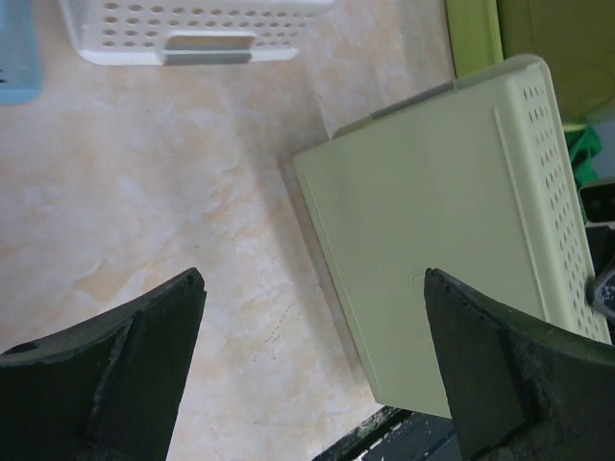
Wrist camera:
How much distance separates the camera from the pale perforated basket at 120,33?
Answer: Around 27.7 cm.
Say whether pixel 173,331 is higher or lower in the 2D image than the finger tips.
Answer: Lower.
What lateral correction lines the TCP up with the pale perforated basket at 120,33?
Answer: 14.6 cm to the left.
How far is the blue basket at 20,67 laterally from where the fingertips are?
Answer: 19.5 cm to the left.
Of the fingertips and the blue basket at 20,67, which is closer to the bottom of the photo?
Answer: The fingertips.
